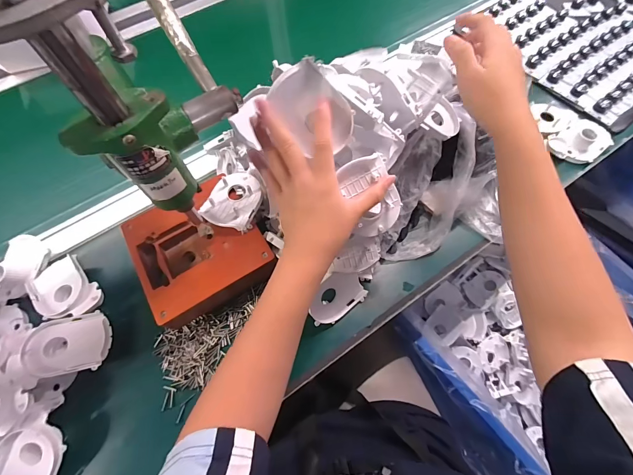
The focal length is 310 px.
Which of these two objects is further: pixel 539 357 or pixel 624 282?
pixel 624 282

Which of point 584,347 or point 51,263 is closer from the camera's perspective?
point 584,347

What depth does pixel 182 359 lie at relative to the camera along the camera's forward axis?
1.286 feet

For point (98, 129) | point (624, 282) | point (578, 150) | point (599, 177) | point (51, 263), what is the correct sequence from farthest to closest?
point (599, 177)
point (624, 282)
point (578, 150)
point (51, 263)
point (98, 129)

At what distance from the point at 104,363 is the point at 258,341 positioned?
24.0 centimetres

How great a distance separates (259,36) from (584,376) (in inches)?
39.83

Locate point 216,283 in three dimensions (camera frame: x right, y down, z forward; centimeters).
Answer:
(-12.4, 5.6, 38.1)

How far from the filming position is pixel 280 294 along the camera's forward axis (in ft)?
0.964

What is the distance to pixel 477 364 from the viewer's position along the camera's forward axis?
0.632 metres

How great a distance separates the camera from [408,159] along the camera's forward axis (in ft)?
1.458

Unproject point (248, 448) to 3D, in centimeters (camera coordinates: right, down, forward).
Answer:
(-5.6, 17.0, 25.6)

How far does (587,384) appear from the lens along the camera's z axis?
9.38 inches

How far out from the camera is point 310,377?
1.259 ft

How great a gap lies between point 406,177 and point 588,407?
0.306 meters

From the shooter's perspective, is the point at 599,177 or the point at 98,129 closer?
the point at 98,129

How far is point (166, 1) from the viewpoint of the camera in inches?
10.13

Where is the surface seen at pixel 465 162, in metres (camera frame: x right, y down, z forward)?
(0.211, -0.107, 0.439)

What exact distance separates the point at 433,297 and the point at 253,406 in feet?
1.699

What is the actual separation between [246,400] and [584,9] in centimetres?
92.8

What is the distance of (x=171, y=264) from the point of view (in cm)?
40.4

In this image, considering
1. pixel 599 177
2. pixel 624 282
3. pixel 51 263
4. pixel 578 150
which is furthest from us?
pixel 599 177

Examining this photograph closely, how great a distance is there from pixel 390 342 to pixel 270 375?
0.360 m

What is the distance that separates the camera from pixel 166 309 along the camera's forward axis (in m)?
0.354
